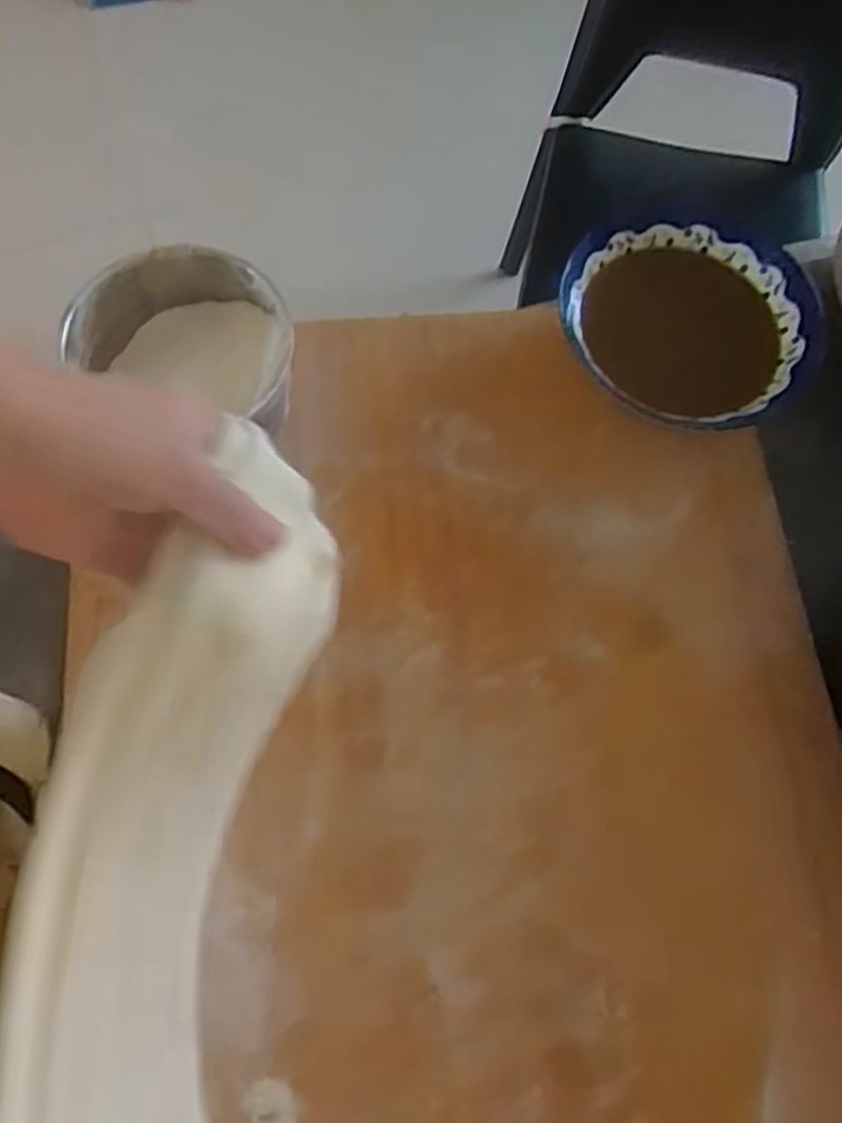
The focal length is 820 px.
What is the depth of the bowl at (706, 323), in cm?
65.2
